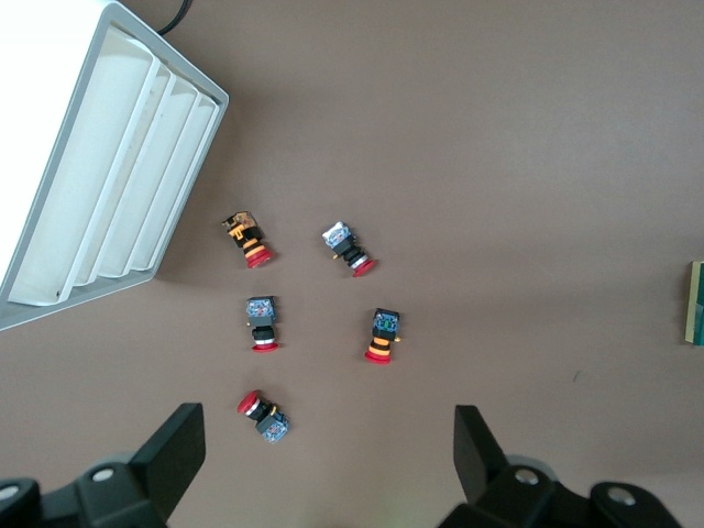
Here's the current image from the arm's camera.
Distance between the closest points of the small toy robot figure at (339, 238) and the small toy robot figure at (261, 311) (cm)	10.9
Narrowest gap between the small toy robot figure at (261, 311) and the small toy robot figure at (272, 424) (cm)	6.5
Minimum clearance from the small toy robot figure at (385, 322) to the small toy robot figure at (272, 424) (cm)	15.8
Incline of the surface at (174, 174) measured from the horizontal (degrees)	89
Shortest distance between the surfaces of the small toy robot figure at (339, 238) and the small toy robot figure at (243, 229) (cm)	7.6
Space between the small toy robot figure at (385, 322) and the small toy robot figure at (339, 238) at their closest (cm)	5.4
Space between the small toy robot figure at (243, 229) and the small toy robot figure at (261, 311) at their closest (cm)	4.4
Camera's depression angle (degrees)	83
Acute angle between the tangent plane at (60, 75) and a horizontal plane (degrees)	2
